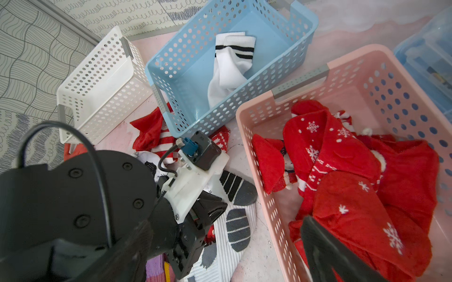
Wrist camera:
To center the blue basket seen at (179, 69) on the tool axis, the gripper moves 4.6 inches left and 2.0 inches up.
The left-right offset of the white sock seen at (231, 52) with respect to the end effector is 0.5 inches right.
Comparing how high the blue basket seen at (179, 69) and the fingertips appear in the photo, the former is higher.
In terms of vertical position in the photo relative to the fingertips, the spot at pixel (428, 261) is further down.
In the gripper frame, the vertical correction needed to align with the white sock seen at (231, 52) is 3.5 inches up.
